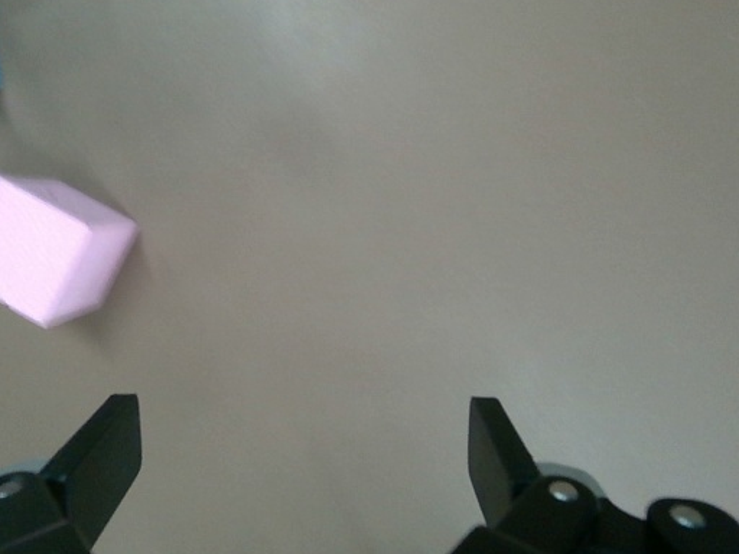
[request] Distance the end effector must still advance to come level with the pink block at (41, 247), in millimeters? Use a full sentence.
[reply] Moving straight along its axis, the tool tip reaches the level of the pink block at (41, 247) after 140 mm.
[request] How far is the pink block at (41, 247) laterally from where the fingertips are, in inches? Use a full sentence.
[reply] The TCP must translate sideways to align with the pink block at (41, 247), by 6.0 in to the left.
